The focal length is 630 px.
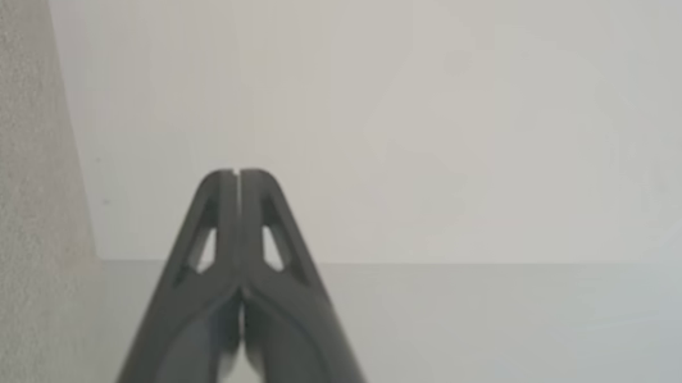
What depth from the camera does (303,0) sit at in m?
0.479

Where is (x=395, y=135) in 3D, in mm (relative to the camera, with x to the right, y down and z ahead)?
(46, -49, 550)

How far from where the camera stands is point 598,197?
1.959 feet

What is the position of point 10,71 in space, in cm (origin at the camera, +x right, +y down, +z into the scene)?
(-18.9, -6.8, 33.2)

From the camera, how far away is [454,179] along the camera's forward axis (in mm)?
583

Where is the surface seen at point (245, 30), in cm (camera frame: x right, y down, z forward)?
(-7.7, -13.0, 49.2)

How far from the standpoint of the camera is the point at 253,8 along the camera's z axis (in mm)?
481

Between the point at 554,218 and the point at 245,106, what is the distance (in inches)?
12.00

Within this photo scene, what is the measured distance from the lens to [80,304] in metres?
0.479

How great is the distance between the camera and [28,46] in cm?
36.6

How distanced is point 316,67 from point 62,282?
0.846ft

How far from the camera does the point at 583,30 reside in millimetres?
507

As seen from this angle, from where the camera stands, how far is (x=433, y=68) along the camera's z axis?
1.688 ft

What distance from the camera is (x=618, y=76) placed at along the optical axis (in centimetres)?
53.0
